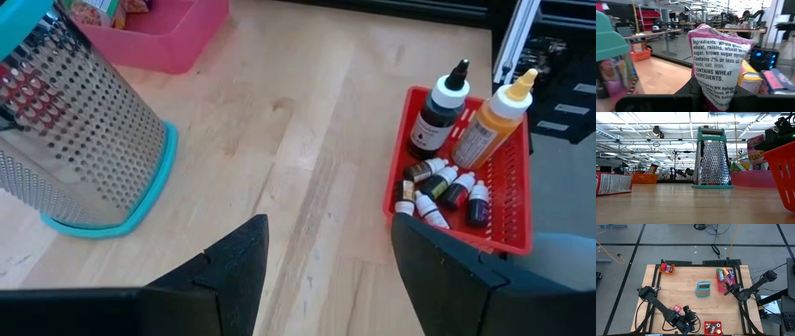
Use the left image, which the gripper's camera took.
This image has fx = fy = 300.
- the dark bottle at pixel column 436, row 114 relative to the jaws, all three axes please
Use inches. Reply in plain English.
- 4.3 inches right, 0.5 inches up and 6.8 inches forward from the fingertips.
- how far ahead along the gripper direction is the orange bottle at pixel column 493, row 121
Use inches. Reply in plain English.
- Still 6.4 inches.
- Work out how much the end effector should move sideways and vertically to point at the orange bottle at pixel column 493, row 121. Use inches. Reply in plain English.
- I'd say 6.1 inches right and 0.3 inches up.
